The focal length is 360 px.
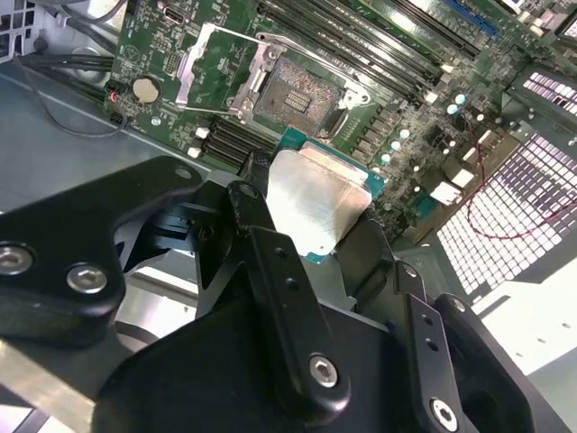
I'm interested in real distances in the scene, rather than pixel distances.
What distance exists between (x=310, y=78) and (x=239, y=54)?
0.190 feet

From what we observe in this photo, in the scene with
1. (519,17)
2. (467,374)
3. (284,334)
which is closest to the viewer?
(284,334)

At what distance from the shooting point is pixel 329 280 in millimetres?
295

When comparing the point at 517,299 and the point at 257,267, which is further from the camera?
the point at 517,299

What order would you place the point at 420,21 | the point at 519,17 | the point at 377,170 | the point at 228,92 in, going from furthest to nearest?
1. the point at 377,170
2. the point at 228,92
3. the point at 420,21
4. the point at 519,17

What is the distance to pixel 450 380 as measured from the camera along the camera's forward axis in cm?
7.6

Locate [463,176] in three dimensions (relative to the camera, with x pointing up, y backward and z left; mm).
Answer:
(33, -301, -150)

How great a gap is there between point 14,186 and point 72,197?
7.14 inches

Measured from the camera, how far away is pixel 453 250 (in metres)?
0.296

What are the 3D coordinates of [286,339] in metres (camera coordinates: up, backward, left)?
(-0.022, -0.064, 0.000)

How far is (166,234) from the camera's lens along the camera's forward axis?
102 mm

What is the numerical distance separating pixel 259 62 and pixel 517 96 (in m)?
0.204

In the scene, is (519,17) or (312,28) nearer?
(519,17)

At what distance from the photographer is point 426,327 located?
0.089 metres

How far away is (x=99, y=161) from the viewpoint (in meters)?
0.265

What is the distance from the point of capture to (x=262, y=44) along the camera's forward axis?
262 mm

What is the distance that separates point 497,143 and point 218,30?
9.51 inches

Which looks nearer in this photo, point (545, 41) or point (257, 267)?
point (257, 267)

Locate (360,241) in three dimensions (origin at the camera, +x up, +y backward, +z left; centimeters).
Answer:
(-1.0, -14.2, -2.9)

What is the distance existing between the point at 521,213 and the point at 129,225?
10.37 inches

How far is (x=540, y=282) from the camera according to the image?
0.671 ft

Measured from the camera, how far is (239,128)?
1.013 feet

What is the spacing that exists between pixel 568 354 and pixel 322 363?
646 mm
